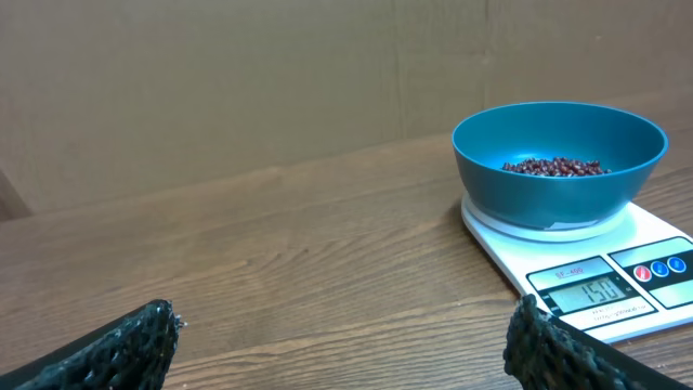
Prompt: is the bright blue bowl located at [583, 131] left of the jaws
Response: no

Prompt: if the hand moves 0.16 m straight ahead, does it still fall short of the bright blue bowl
Response: yes

Prompt: Quick sanity check: is the white scale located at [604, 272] closer than 0.1 m to the end effector tips?
Response: no

